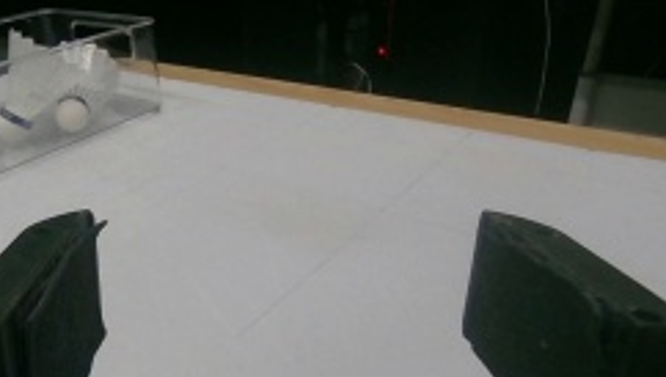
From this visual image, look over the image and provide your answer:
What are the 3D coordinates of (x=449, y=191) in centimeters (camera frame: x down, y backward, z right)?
(0.2, -37.5, 6.8)

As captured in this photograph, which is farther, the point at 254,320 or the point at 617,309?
the point at 254,320

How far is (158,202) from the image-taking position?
360 millimetres

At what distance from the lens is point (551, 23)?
1.627 m

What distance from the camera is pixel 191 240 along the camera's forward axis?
0.318m

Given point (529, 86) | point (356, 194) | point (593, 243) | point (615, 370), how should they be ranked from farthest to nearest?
point (529, 86), point (356, 194), point (593, 243), point (615, 370)

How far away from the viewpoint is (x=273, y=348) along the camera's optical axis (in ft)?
0.796

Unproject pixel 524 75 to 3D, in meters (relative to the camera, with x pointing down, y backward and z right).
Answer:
(-0.293, -1.709, 0.493)

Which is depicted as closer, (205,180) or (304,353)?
(304,353)

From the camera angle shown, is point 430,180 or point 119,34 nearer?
point 430,180

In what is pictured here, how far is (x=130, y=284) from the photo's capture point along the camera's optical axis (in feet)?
0.917

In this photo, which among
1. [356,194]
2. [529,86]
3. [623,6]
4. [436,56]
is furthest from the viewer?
[436,56]

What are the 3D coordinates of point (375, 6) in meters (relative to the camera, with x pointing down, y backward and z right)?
(-0.570, -1.984, 0.123)

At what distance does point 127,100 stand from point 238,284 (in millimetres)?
262

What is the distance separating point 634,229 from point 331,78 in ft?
5.517

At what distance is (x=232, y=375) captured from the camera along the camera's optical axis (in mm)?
227

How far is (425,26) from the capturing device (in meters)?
1.873

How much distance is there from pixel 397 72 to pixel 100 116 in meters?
1.582

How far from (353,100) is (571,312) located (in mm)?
504

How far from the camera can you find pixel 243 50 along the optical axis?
153.5 centimetres

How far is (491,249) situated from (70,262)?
65mm

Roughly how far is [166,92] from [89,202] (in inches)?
8.95

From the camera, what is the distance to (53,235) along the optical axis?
84 millimetres
